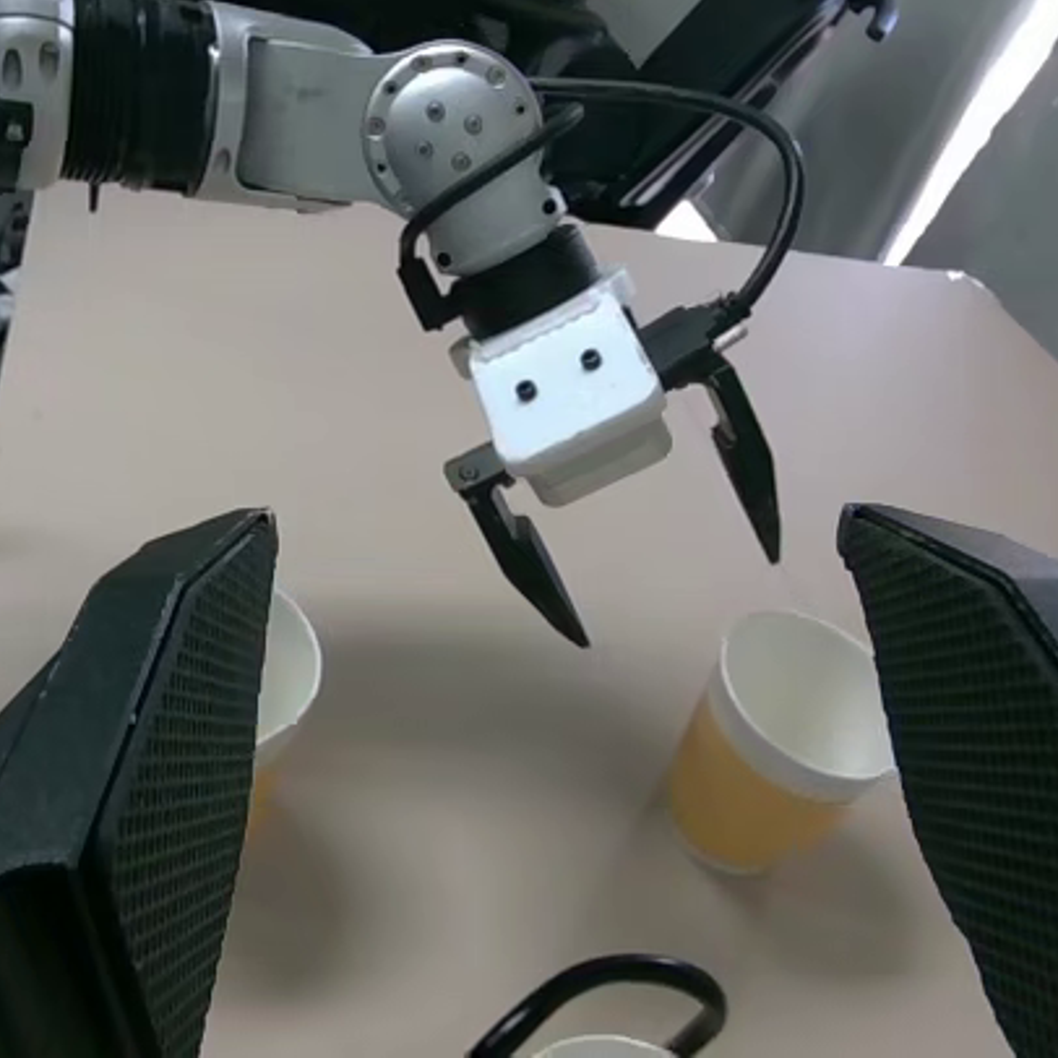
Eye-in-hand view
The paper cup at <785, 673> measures sixty-two millimetres across.
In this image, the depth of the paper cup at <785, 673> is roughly four hundred three millimetres.
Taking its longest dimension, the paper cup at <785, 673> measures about one hundred two millimetres.
